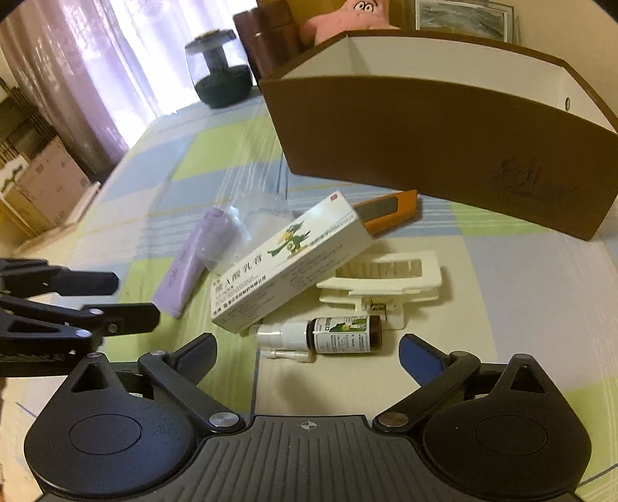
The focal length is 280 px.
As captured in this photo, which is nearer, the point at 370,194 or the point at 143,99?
the point at 370,194

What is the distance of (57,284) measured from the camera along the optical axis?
0.491 feet

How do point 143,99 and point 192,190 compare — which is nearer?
point 192,190

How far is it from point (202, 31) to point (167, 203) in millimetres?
1299

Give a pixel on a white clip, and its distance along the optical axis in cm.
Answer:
[382,278], 19.7 cm

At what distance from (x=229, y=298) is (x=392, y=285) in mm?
112

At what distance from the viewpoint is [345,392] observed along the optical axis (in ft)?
0.571

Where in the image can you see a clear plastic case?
[247,228]

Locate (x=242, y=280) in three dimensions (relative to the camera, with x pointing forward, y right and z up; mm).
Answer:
(203, -45, -9)

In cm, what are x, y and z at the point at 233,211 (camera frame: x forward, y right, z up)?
(30.6, -7.9, 6.1)

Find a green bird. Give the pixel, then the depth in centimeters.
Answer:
(295, 243), 18.9 centimeters

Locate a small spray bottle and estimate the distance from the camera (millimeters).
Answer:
(324,336), 177 millimeters

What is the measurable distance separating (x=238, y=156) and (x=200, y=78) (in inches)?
11.39

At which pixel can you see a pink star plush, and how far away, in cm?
(347, 19), 35.9 cm

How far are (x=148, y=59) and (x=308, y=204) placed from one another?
1.545 metres

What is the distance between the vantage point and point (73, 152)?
4.758 feet

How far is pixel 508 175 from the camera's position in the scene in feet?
0.617

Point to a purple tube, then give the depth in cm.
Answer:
[185, 270], 25.1 cm

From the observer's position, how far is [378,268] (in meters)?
0.197

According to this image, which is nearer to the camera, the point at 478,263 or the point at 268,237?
the point at 478,263

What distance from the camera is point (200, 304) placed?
245mm

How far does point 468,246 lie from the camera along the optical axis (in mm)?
214

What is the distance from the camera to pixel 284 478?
0.041 m
